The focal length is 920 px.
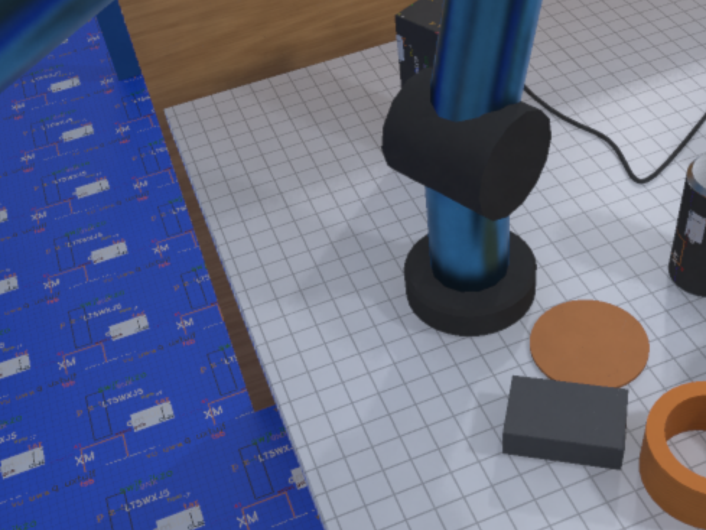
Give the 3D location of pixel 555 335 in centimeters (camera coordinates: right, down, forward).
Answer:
(17.9, 6.3, 80.6)

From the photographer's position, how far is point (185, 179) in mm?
1241

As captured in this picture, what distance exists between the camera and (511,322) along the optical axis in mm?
818

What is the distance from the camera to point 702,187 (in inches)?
29.45

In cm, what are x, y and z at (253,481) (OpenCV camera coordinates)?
(-16.5, 35.8, 151.0)

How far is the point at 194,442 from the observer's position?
157.9cm

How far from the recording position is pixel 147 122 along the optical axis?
2.27 m

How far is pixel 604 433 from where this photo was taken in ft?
2.29

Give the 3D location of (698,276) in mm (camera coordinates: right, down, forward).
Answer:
(305, 10, 803)

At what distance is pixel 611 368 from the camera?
2.539 ft

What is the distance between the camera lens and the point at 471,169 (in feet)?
2.25

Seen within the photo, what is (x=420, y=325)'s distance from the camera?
83.8cm
